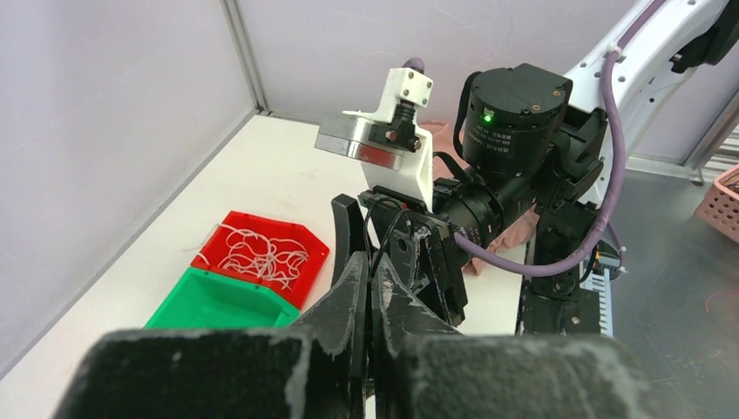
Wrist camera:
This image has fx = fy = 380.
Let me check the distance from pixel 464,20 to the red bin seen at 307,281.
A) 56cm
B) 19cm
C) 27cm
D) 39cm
A
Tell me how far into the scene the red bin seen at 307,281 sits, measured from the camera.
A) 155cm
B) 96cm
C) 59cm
C
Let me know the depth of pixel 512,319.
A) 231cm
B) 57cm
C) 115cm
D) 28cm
B
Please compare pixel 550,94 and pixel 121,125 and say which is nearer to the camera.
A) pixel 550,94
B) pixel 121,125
A
